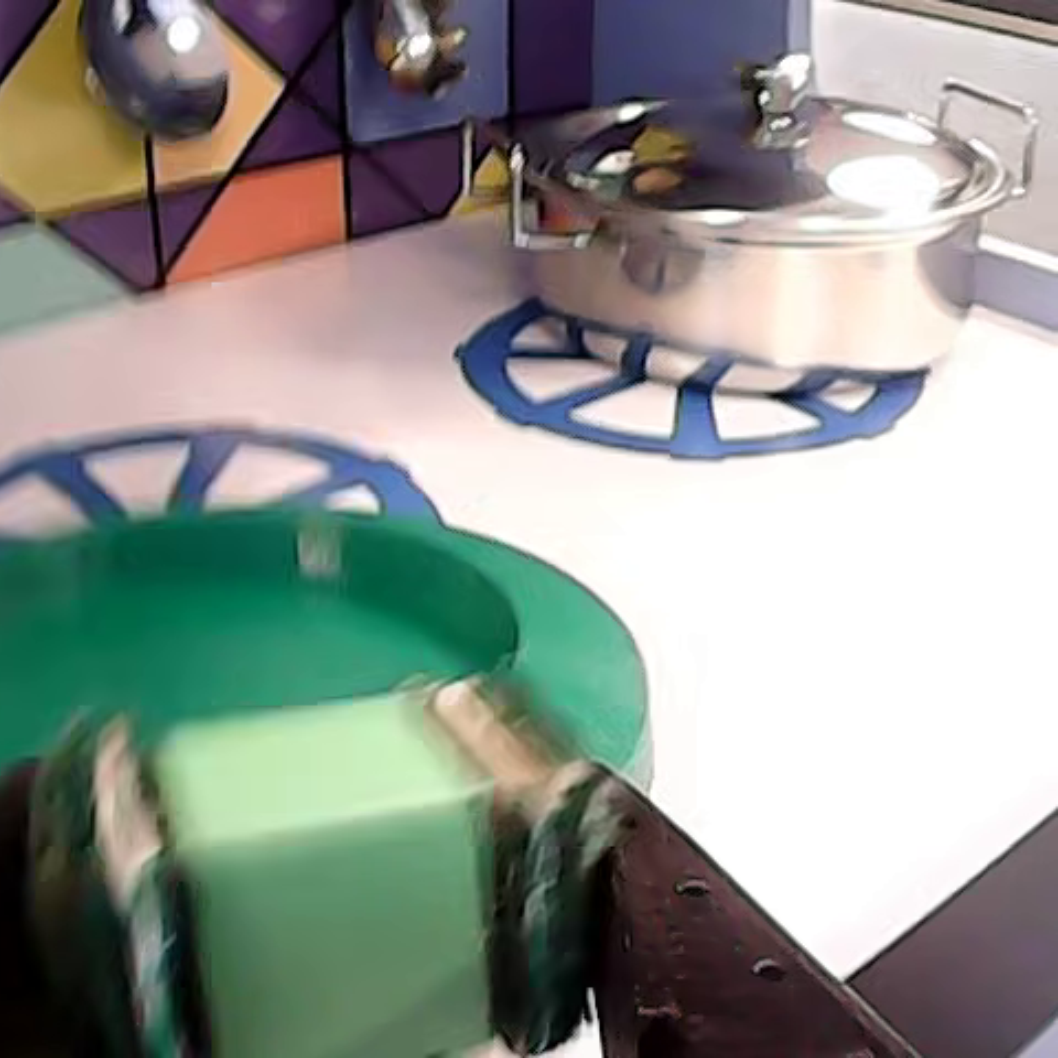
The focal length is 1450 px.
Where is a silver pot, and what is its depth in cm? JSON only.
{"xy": [776, 225], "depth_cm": 28.2}
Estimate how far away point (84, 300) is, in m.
0.358
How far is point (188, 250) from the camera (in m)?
0.371
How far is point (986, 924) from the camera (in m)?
0.164
